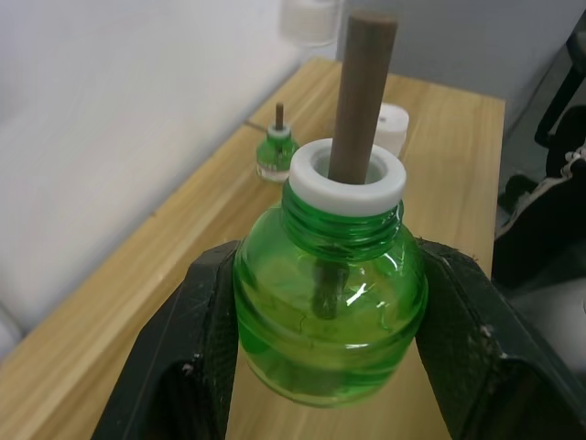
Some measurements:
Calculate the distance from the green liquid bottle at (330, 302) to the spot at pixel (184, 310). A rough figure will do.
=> 3 centimetres
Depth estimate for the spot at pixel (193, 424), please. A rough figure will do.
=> 6 centimetres
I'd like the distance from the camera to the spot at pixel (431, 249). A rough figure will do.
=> 8 centimetres
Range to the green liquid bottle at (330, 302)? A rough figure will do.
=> 7 centimetres
